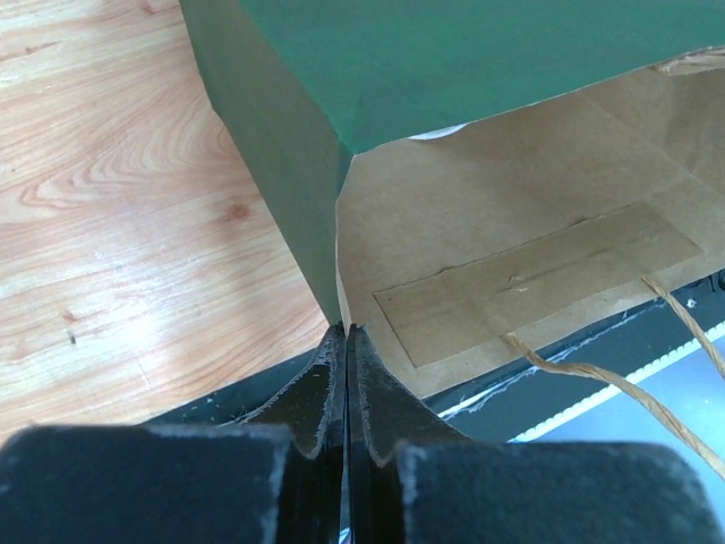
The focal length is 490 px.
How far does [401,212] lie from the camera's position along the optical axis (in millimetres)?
254

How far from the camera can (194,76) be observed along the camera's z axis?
327 millimetres

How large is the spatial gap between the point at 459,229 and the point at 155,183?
0.684 ft

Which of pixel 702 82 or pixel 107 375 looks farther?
pixel 107 375

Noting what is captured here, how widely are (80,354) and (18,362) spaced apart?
0.123 ft

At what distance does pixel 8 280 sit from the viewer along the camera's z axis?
1.005 feet

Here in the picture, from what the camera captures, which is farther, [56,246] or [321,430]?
[56,246]

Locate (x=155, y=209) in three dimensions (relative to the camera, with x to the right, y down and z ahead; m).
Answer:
(-0.140, -0.043, 0.329)

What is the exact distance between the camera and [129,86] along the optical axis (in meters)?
0.316

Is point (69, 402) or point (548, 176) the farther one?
point (69, 402)

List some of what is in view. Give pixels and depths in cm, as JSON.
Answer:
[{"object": "bag", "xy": [497, 227], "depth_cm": 24.5}]

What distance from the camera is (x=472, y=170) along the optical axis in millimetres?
275

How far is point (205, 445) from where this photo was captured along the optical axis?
0.108 ft

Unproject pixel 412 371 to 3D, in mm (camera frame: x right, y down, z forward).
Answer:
(19, 38, 189)

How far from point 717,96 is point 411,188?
0.148 m

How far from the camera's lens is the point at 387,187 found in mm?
267

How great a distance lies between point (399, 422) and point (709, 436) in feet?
1.937

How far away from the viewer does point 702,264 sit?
22.4cm
